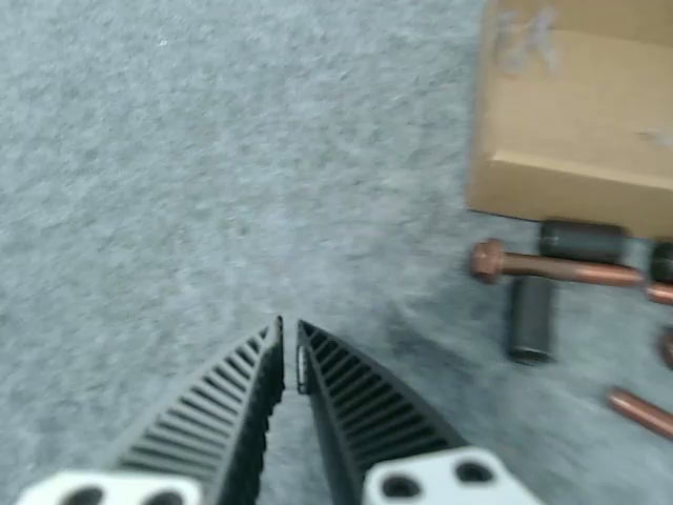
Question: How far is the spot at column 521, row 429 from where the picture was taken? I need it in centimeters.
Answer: 17.0

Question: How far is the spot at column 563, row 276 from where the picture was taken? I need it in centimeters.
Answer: 19.3

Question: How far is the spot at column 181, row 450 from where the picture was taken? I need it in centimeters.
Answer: 8.2

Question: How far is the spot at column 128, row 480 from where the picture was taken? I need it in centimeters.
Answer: 7.1

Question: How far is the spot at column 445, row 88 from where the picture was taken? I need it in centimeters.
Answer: 24.9

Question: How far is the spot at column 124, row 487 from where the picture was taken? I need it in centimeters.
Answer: 6.9

